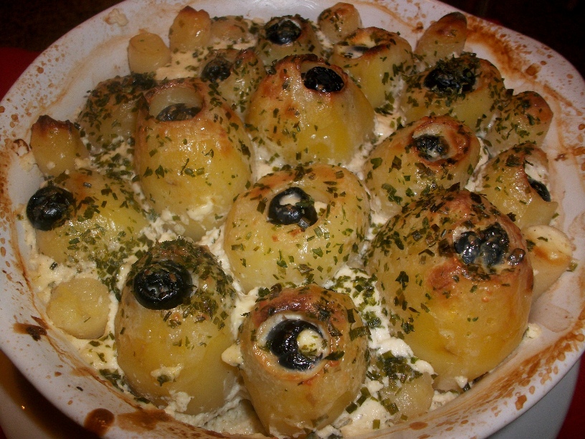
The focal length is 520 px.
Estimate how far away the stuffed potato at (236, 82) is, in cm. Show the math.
Opposite edges: (208, 55), (251, 97)
True size: about 3.8 cm
Size in pixels = sqrt((251 - 208)^2 + (97 - 55)^2) = 60 px
Distance from the camera = focal length * true size / size in pixels = 520 * 3.8 / 60 = 32.9 cm
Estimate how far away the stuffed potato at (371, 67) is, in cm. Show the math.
Opposite edges: (337, 43), (392, 101)
True size: about 5.1 cm
Size in pixels = sqrt((392 - 337)^2 + (101 - 43)^2) = 80 px
Distance from the camera = focal length * true size / size in pixels = 520 * 5.1 / 80 = 33.1 cm
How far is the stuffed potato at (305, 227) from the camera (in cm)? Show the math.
Opposite edges: (224, 227), (367, 227)
True size: about 7.1 cm
Size in pixels = 367 - 224 = 143 px
Distance from the camera = focal length * true size / size in pixels = 520 * 7.1 / 143 = 25.8 cm
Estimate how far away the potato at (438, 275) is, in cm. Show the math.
Opposite edges: (413, 202), (495, 367)
True size: about 7.5 cm
Size in pixels = sqrt((495 - 413)^2 + (367 - 202)^2) = 184 px
Distance from the camera = focal length * true size / size in pixels = 520 * 7.5 / 184 = 21.2 cm
